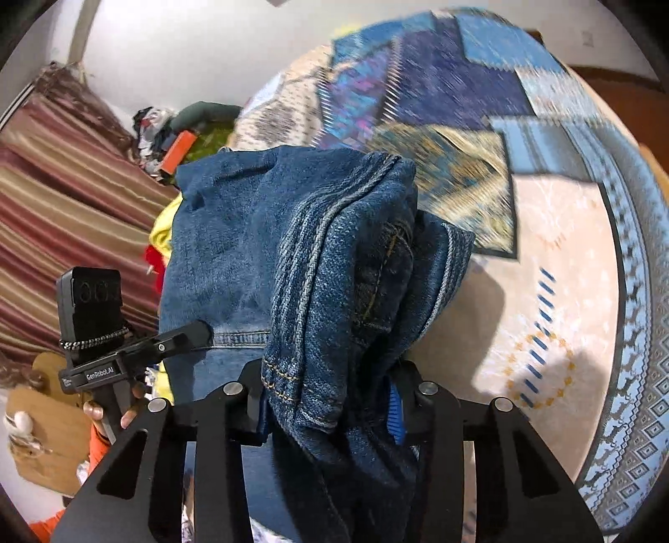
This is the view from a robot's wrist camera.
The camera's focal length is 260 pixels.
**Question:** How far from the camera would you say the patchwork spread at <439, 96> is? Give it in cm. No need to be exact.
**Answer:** It's 26 cm away.

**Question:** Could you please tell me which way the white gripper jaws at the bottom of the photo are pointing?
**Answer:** The gripper jaws are black, not white.

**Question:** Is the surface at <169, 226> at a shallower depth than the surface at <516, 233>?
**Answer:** no

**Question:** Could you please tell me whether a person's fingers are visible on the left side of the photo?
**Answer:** Yes, they are.

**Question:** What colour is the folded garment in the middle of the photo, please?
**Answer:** The folded garment is blue.

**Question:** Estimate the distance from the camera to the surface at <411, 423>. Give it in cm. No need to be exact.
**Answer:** Maybe 6 cm.

